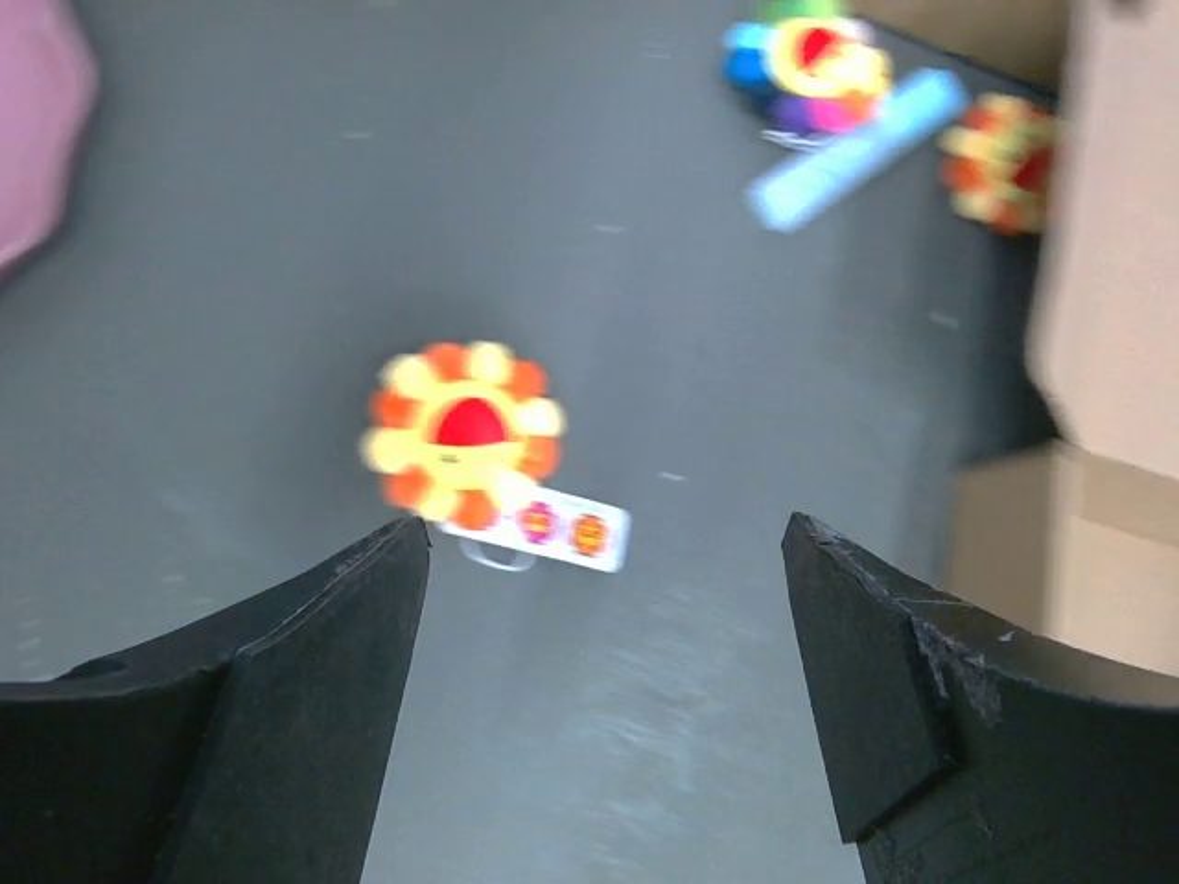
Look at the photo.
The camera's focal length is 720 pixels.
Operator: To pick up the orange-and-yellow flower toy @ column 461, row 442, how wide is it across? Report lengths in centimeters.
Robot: Approximately 7.0cm.
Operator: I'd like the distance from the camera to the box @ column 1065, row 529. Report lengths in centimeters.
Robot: Roughly 27.6cm.
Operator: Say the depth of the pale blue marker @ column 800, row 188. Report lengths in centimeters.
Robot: It's 31.2cm away.
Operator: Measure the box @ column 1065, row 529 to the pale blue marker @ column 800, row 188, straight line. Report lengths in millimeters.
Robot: My estimate is 175mm.
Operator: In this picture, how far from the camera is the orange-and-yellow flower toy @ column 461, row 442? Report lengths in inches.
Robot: 10.1in.
